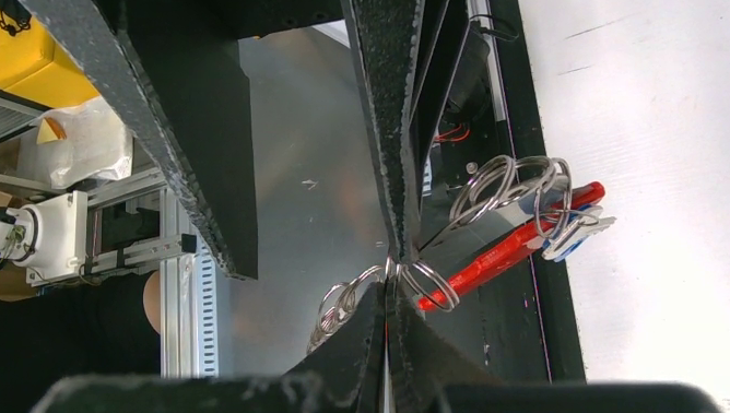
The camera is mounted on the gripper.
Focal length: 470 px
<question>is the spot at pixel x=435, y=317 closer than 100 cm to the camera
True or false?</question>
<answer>True</answer>
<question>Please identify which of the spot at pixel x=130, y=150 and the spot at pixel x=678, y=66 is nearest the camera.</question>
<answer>The spot at pixel x=678, y=66</answer>
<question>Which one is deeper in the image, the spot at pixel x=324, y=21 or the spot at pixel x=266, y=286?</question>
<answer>The spot at pixel x=266, y=286</answer>
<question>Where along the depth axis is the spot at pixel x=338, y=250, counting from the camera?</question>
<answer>61.8 cm</answer>
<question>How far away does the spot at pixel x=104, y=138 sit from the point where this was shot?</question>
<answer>224.3 cm</answer>
